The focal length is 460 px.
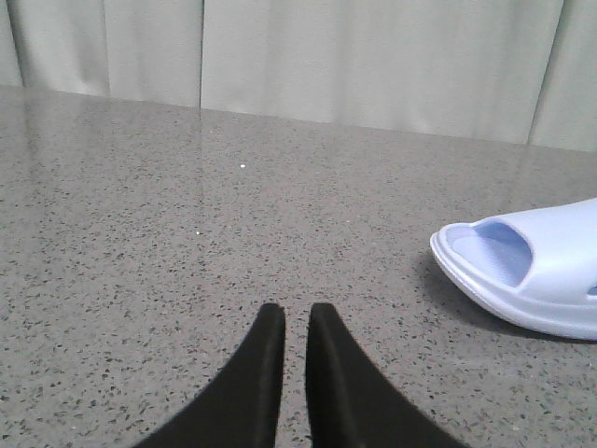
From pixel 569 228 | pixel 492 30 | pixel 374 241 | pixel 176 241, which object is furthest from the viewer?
pixel 492 30

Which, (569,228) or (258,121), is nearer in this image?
(569,228)

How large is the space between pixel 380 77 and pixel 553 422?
0.469 m

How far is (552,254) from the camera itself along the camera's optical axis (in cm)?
25.5

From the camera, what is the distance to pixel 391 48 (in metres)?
0.577

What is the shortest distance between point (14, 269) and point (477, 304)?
0.882 feet

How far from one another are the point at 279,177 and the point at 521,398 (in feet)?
0.878

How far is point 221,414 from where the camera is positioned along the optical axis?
0.221 ft

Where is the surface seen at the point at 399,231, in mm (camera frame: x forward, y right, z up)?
(350, 77, -20)

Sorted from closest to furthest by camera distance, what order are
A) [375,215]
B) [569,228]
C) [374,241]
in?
[569,228] → [374,241] → [375,215]

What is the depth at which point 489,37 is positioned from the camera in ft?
1.849

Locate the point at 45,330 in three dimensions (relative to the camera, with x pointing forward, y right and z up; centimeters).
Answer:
(22.2, -12.1, -6.0)

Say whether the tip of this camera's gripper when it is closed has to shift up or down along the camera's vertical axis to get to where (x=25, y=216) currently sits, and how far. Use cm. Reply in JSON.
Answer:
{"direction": "up", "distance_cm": 2.6}

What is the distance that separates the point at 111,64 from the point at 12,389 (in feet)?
1.623

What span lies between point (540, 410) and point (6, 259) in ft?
0.955

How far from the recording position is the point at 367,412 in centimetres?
7.0

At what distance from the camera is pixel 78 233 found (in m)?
0.303

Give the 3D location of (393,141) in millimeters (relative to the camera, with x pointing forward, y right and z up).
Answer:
(564, 115, 79)

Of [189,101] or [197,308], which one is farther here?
[189,101]

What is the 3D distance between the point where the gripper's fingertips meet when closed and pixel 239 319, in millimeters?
133

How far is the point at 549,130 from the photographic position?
609 mm

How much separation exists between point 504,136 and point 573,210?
1.183ft

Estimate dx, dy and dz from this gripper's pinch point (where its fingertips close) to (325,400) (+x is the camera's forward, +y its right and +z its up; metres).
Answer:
(-0.032, 0.005, -0.002)

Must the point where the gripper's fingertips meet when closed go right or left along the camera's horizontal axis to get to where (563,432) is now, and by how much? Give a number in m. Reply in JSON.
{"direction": "right", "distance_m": 0.114}

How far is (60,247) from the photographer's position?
0.286m

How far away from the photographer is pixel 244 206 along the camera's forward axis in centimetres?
36.2
